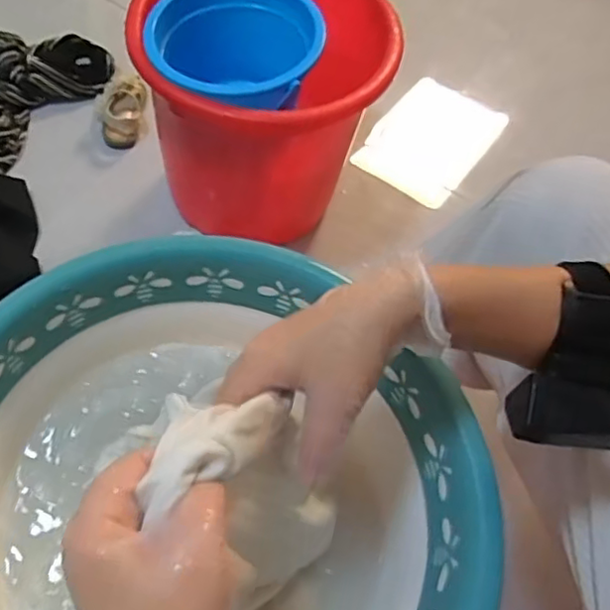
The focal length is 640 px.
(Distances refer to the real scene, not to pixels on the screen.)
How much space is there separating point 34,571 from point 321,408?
259 millimetres

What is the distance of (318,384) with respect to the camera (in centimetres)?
34.6

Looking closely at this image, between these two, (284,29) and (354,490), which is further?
(284,29)

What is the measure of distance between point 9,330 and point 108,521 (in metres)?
0.232

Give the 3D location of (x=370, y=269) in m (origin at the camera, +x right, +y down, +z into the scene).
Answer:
(0.033, -0.020, 0.349)

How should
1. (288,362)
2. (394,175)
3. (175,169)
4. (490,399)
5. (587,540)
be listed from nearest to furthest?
(288,362), (587,540), (490,399), (175,169), (394,175)

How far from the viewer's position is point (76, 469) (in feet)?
1.548

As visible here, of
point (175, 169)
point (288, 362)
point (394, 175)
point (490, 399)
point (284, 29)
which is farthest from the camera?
point (394, 175)

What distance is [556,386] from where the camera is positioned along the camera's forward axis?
1.166 ft

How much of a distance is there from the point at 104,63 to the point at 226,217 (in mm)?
380

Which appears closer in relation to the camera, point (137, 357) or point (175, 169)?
point (137, 357)

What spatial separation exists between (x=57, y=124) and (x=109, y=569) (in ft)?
3.077

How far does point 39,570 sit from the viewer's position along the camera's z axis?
43.6 cm

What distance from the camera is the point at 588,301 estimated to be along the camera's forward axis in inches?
14.07

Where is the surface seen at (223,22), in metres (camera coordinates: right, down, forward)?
(-0.109, -0.365, 0.810)

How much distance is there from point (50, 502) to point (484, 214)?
0.391 meters

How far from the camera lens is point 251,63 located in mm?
847

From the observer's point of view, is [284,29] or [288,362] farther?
[284,29]

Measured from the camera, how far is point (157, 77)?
702mm

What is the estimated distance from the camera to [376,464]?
0.539m

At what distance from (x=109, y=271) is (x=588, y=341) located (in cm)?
32.2

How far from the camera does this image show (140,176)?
1.001 meters

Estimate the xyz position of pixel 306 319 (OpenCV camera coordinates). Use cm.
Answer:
(-0.1, 0.8, 35.2)
